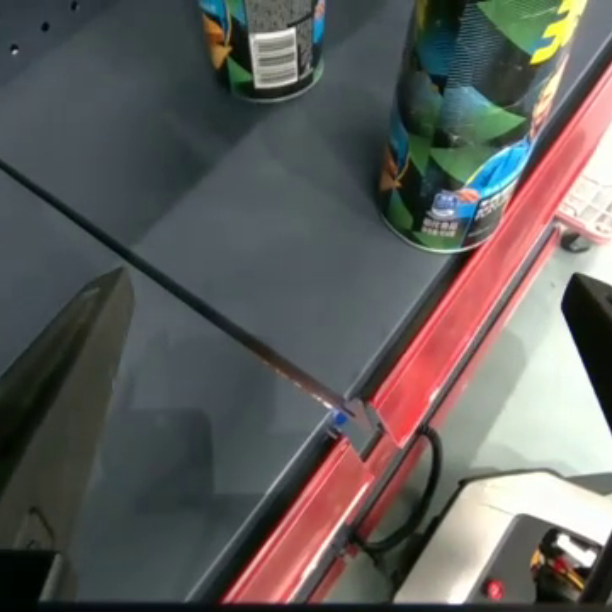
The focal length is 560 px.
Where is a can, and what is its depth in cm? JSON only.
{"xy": [487, 45], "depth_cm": 18.6}
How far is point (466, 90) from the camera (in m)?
0.20
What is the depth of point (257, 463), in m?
0.24
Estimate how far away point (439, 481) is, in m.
1.09
